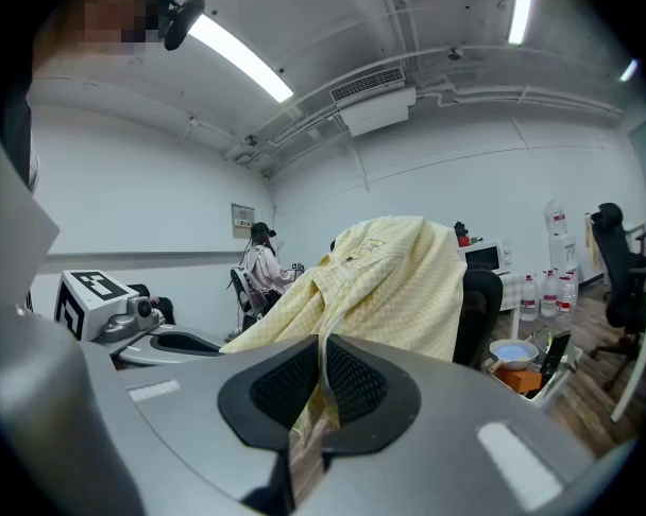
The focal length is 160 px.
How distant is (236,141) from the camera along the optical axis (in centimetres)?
188.2

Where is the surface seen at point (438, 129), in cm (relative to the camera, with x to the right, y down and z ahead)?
(168.8, -188.9, 165.4)

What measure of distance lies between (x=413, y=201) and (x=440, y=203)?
35.8 cm

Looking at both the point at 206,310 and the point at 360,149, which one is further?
the point at 360,149

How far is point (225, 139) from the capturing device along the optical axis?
1.852m

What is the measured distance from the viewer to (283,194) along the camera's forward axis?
2.904 m

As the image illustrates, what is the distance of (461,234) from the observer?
3.424 ft

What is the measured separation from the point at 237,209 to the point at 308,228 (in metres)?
1.214

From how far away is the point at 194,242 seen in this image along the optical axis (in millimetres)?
1694

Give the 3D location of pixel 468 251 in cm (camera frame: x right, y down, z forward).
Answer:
(105.8, -5.0, 93.5)

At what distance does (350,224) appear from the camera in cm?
235.9

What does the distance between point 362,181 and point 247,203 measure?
6.329ft

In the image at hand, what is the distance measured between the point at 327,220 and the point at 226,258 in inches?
65.14

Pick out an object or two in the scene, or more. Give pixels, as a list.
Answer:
- shirt [396, 282]

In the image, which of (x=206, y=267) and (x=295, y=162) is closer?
(x=206, y=267)

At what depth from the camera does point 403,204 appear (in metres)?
2.003

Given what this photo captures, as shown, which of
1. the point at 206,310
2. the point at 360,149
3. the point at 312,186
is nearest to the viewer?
the point at 206,310

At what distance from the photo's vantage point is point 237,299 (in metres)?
2.196
